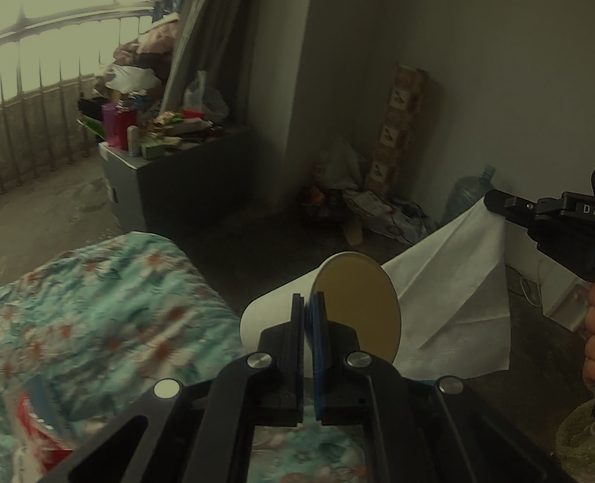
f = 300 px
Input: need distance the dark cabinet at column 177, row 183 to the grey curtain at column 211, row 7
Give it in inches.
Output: Estimated: 30.2 in.
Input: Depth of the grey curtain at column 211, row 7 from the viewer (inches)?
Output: Maybe 35.2 in.
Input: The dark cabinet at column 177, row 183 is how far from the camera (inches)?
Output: Somewhere near 38.5 in.
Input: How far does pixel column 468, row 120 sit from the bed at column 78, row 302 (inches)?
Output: Estimated: 63.6 in.
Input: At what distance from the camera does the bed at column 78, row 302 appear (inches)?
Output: It's about 12.1 in away.
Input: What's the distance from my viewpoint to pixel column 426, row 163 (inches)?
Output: Pixel column 426, row 163 sits about 57.4 in away.
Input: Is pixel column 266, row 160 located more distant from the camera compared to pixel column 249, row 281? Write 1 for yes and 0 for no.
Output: 1
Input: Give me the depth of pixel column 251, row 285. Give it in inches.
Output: 41.2 in, roughly.
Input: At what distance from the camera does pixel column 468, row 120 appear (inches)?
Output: Pixel column 468, row 120 sits about 47.6 in away.
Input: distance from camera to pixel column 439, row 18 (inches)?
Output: 40.6 in from the camera.
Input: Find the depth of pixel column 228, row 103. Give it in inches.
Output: The camera is 49.8 in from pixel column 228, row 103.
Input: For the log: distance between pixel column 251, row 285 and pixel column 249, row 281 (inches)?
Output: About 0.7 in apart.
